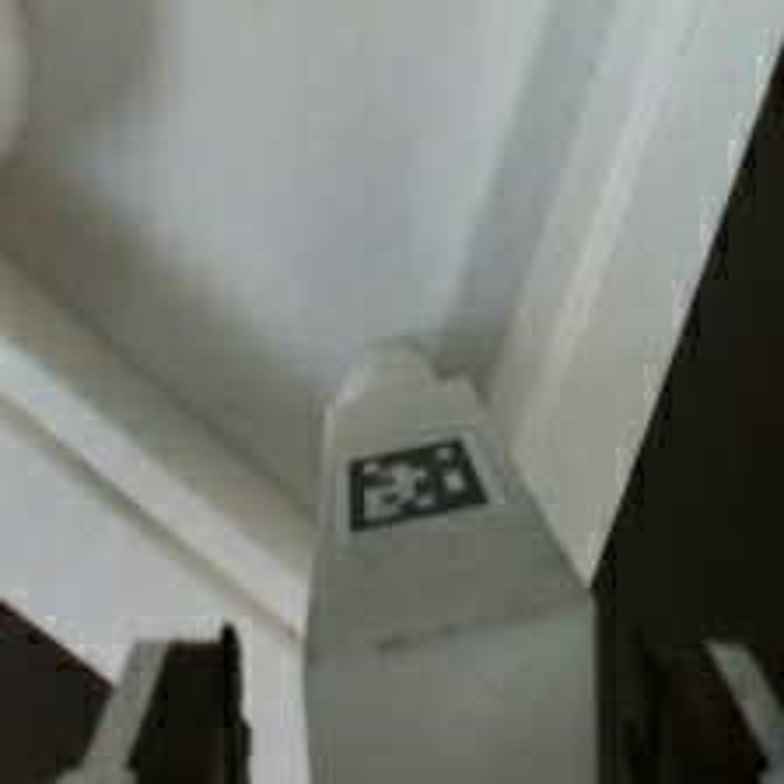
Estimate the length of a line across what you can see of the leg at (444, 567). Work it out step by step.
Real size ≈ 3.3 cm
Edges: (316, 567), (572, 567)
Size in pixels = 572 − 316 = 256 px
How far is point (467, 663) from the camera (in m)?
0.061
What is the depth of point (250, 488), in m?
0.139
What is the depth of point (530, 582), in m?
0.065
